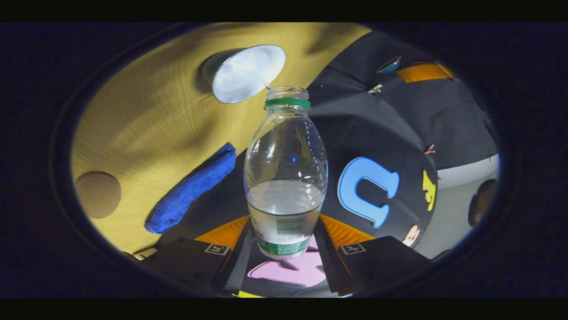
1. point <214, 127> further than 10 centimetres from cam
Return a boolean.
true
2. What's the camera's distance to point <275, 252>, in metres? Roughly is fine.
~0.11 metres
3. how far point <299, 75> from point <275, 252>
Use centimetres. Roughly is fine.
~33 centimetres
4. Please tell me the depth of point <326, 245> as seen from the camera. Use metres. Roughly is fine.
~0.08 metres
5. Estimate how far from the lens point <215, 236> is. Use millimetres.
~87 millimetres
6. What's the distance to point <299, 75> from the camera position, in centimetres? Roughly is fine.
~25 centimetres
